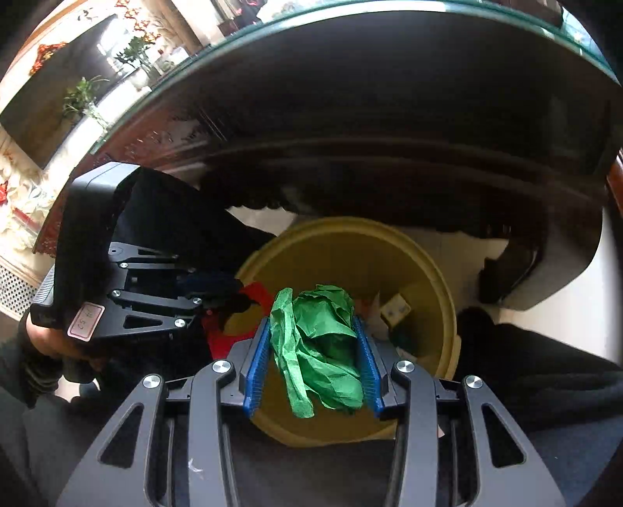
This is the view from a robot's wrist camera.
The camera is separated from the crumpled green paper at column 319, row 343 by 10.7 cm.
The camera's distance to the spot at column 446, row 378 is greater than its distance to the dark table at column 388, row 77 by 4.1 cm.
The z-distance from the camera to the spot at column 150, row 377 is 6.3 cm.
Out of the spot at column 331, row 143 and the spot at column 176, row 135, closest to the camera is the spot at column 331, row 143.
